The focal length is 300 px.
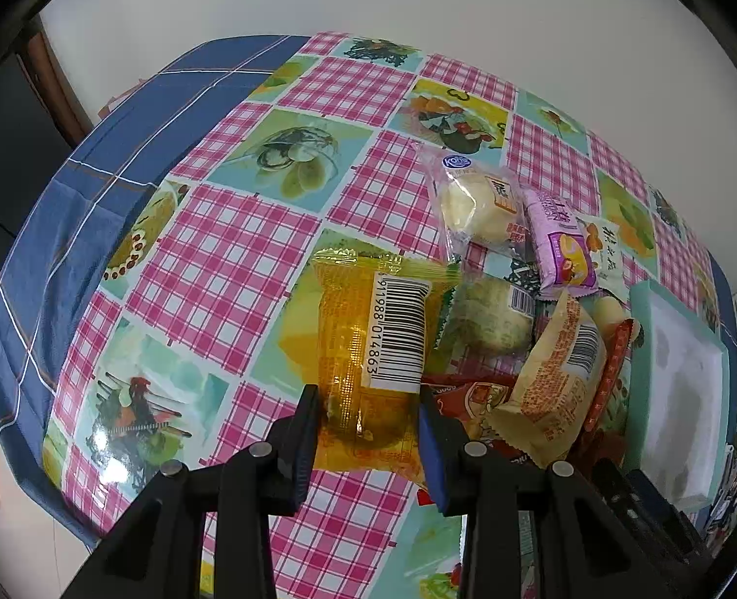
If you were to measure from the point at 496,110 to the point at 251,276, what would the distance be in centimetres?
32.9

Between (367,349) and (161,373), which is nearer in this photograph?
(367,349)

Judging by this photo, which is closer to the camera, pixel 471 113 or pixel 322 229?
pixel 322 229

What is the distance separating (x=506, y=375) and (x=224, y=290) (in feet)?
0.671

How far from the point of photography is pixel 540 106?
30.1cm

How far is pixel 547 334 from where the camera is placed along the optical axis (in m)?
0.158

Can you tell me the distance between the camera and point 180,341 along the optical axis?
0.177 m

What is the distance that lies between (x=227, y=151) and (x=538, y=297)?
30.0 centimetres

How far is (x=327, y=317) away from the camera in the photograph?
0.117 m

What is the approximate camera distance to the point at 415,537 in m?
0.142

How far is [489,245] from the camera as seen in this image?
205 millimetres

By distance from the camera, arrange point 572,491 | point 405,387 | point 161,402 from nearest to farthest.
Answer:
point 572,491, point 405,387, point 161,402

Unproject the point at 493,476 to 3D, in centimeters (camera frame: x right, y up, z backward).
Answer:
(3.2, -4.4, -6.1)

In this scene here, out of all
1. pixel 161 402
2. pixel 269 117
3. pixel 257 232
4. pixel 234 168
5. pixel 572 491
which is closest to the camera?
pixel 572 491

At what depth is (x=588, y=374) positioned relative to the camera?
127mm

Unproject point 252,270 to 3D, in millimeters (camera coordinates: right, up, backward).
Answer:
(-81, 21, -200)

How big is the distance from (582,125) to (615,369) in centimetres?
38.0

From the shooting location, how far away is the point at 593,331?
0.140 metres

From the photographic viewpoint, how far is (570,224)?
0.652 feet

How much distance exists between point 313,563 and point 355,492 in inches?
2.26

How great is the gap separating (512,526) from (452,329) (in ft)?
0.472

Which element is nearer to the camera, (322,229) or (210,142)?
(322,229)

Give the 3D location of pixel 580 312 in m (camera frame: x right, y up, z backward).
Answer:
(0.130, -0.006, -0.151)
